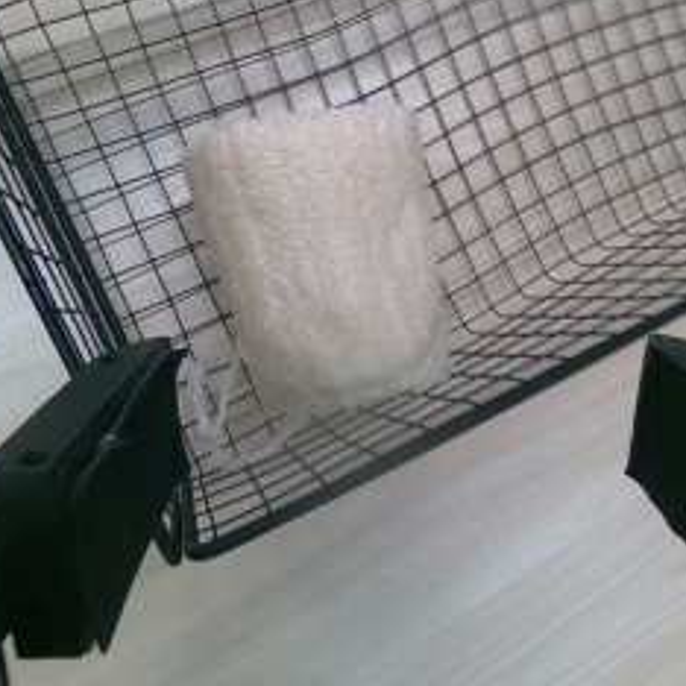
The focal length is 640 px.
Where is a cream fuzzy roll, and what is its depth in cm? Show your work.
Position in the image: (306, 180)
Edges: (294, 115), (352, 405)
Apparent size = √((352 - 294)² + (405 - 115)²) = 296 px
Physical size ≈ 7.1 cm
Depth = focal length × physical size / apparent size = 640 × 7.1 / 296 = 15.4 cm
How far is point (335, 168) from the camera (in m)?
0.15
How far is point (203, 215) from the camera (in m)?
0.16
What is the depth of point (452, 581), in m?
0.23
